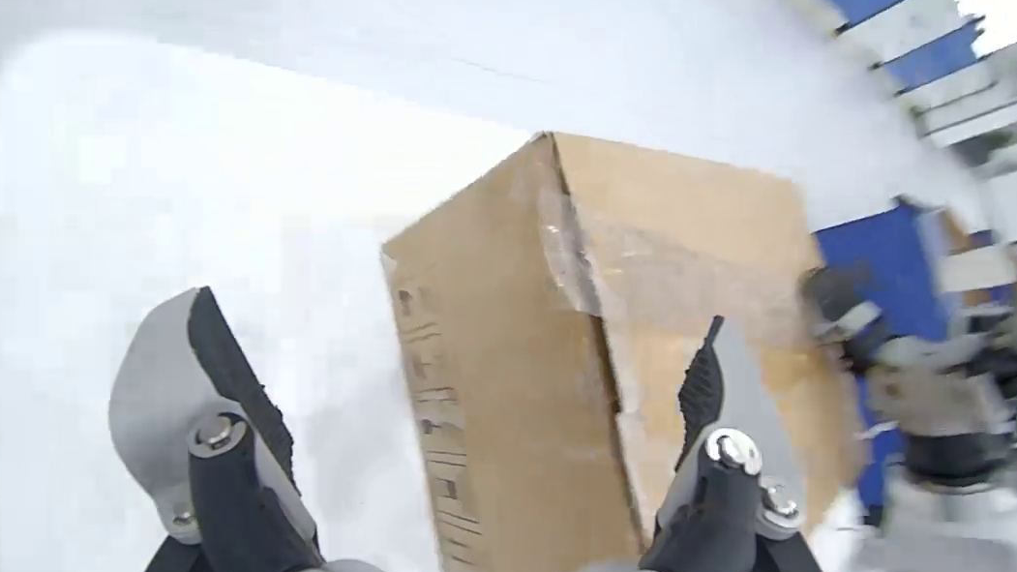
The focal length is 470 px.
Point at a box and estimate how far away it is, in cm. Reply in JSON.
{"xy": [555, 300], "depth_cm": 19.1}
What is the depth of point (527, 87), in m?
1.424
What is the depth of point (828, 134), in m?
3.346
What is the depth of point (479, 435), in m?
0.242
